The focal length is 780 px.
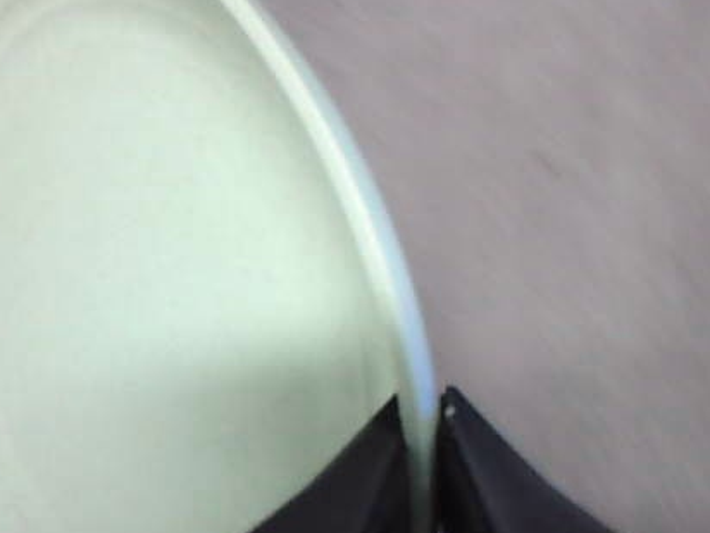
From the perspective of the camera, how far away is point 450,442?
0.356 ft

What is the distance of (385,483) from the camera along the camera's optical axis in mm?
97

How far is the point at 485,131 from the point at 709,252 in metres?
0.124

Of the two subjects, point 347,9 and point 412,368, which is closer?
point 412,368

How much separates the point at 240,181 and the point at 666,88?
0.842ft

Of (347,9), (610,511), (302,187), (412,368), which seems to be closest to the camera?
(412,368)

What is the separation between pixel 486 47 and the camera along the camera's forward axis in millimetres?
397

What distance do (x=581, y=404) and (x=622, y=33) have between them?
0.176 m

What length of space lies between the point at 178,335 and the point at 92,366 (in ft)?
0.108

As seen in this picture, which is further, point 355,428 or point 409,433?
point 355,428

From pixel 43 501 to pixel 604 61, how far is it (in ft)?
0.963

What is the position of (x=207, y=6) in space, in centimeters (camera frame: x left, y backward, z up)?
(2.5, -13.7, 4.5)

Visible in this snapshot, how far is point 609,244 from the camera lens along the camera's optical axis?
332 mm

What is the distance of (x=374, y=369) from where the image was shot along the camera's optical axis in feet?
0.463

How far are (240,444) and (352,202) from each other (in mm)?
80

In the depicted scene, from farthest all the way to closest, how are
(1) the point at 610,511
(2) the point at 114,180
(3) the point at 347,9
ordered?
(3) the point at 347,9 → (1) the point at 610,511 → (2) the point at 114,180

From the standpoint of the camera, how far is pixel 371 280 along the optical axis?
0.355 ft

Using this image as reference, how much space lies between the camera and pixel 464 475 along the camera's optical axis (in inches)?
3.87

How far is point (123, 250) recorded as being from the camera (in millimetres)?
180

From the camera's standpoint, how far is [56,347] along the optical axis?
0.202 meters

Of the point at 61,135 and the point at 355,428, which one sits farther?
the point at 61,135

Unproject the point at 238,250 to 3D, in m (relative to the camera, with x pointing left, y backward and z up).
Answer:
(0.023, -0.158, 0.003)

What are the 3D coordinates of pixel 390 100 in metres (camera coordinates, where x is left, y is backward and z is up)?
(-0.019, -0.419, 0.089)
